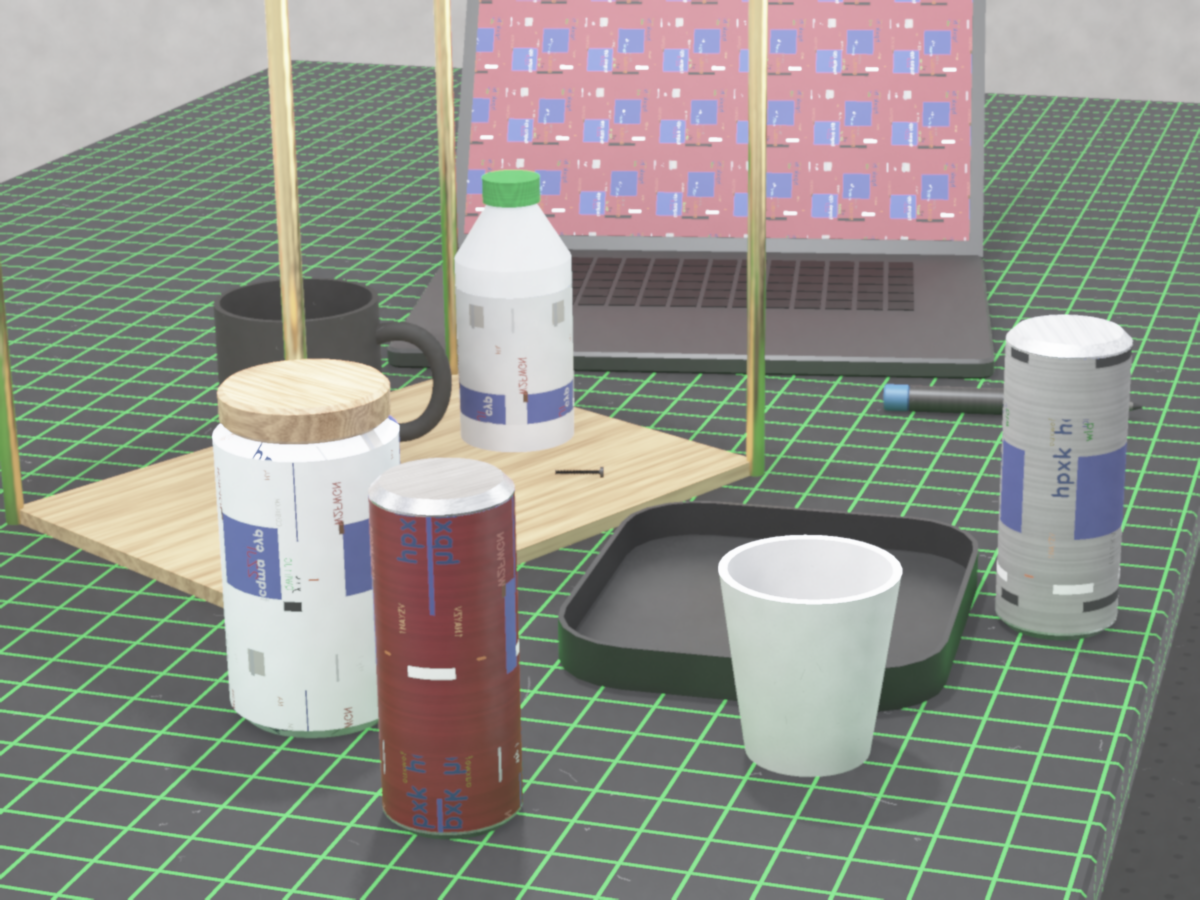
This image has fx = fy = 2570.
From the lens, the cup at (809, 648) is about 3.2 feet away.
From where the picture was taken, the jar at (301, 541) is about 3.3 feet away.
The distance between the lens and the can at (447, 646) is 3.0 feet.
